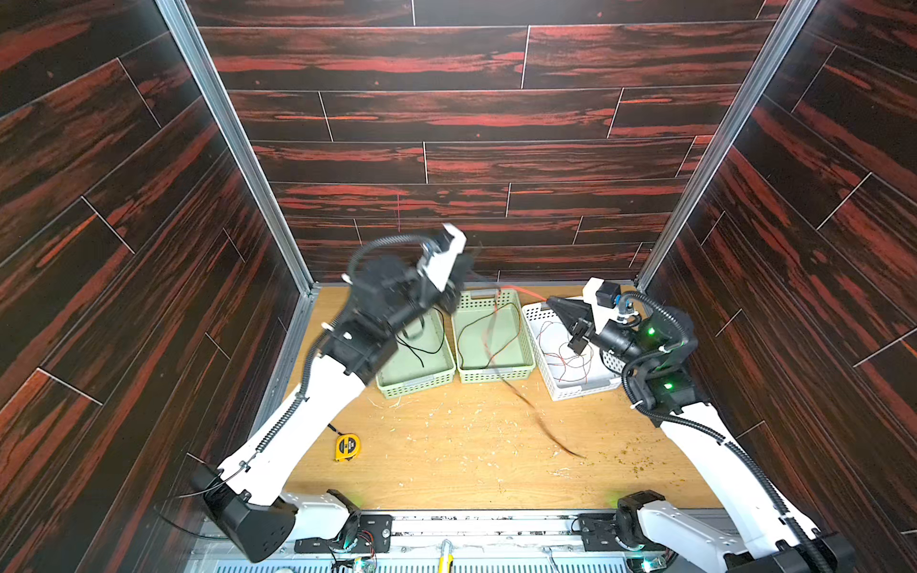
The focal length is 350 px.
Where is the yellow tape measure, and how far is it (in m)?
(347, 446), 0.859 m
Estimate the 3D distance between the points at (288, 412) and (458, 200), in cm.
74.2
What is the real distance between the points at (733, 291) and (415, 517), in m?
0.916
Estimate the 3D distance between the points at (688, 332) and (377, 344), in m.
0.436
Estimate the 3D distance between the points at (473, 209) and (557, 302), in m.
0.496
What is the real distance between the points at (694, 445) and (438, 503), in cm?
55.0
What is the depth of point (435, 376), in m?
0.919
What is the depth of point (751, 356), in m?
0.790
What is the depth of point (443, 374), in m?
0.927
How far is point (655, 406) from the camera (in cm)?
52.6
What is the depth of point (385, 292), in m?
0.444
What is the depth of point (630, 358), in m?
0.572
